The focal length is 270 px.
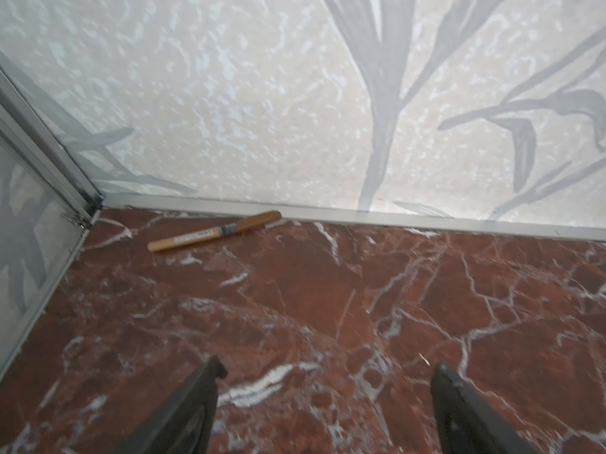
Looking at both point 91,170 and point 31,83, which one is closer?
point 31,83

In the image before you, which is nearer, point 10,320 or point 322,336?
point 322,336

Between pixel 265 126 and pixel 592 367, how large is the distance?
44.0 centimetres

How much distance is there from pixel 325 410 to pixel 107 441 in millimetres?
185

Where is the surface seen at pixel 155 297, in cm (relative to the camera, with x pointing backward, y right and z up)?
(-30.9, -15.9, -7.2)

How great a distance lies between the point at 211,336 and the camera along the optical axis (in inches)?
11.33

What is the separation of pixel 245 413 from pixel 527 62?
0.40 metres

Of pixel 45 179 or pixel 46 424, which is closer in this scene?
pixel 46 424

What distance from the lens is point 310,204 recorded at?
40.0 centimetres

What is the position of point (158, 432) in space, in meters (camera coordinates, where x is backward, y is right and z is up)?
(-0.069, -0.035, -0.046)

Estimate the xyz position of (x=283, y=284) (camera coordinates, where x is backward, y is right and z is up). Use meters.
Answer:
(-0.320, -0.022, -0.062)

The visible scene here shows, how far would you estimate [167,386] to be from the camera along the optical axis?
0.863 feet

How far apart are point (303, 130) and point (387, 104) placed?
0.10 meters

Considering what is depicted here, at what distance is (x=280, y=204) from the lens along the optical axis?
40.4 centimetres

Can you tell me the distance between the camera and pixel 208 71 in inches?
10.45

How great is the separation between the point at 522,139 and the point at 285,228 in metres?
0.30

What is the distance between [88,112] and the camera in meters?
0.31

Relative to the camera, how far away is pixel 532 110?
0.886ft

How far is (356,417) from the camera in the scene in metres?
0.25

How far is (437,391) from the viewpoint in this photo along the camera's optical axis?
0.09m

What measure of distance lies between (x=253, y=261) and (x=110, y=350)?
0.512 ft

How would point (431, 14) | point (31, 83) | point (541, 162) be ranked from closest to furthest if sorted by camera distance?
1. point (431, 14)
2. point (31, 83)
3. point (541, 162)

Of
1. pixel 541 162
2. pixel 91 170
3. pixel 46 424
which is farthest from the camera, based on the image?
pixel 91 170
